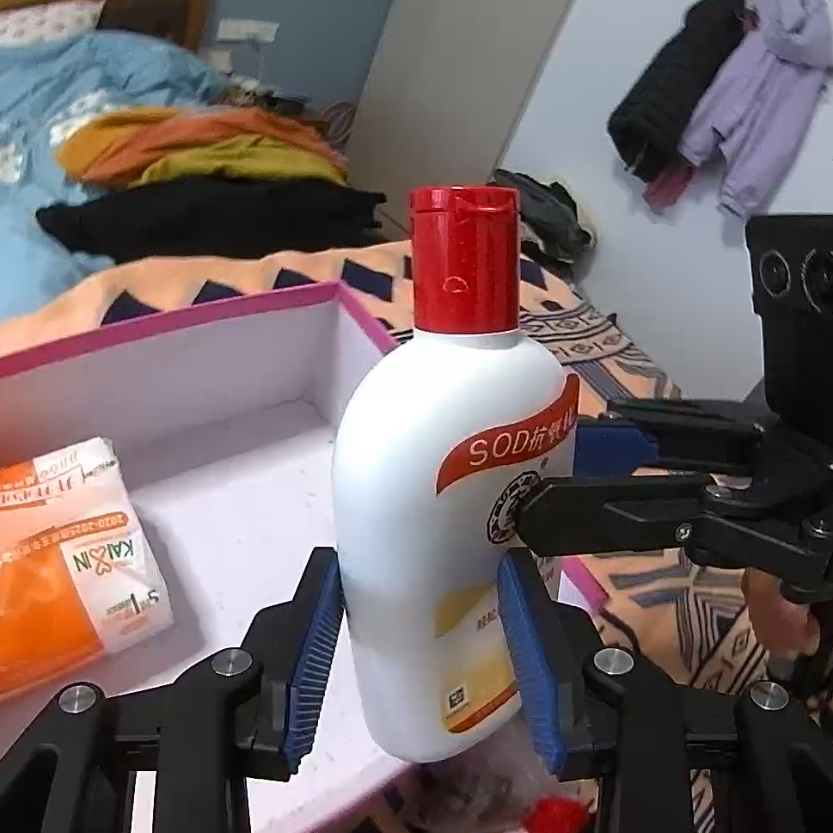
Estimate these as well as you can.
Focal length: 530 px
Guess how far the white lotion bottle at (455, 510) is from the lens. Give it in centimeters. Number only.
9.9

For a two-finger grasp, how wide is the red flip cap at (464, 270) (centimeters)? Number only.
2.0

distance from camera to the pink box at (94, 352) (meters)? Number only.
0.230

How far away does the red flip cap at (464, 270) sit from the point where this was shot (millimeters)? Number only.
91

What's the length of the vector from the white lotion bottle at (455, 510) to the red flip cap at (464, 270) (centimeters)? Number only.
4.4

